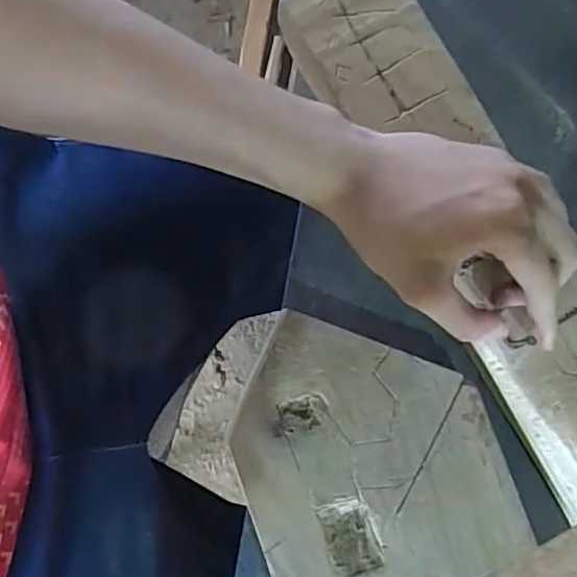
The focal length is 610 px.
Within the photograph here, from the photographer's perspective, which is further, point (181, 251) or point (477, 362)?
point (181, 251)

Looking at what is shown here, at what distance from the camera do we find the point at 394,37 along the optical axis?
355 mm

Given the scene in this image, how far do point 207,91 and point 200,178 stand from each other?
17.8 centimetres

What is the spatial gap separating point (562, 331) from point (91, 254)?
30.6cm

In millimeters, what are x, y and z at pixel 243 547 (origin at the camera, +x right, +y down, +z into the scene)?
(-27, 150, 357)

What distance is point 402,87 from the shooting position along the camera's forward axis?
1.162 feet

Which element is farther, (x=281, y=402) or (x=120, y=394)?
(x=120, y=394)

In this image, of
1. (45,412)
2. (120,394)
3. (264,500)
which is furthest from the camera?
(120,394)

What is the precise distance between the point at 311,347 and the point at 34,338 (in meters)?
0.184

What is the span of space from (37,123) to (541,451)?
1.051 ft

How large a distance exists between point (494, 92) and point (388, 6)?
88 mm

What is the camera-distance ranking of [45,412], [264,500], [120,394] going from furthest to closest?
[120,394] → [45,412] → [264,500]

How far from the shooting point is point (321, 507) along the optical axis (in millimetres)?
340

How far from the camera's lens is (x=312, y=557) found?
33.8 cm

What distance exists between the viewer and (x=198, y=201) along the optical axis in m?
0.459

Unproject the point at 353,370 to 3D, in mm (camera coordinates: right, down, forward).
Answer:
(36, 46, 348)

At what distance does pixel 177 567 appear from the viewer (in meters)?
0.441

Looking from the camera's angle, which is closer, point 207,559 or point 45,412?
point 45,412

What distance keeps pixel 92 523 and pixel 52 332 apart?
0.126 metres

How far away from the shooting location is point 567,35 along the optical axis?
0.404m

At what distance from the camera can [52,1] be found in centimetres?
26.1

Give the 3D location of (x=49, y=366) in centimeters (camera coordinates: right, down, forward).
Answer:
(-15.8, 5.1, 39.4)

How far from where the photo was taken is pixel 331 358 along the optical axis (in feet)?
1.142
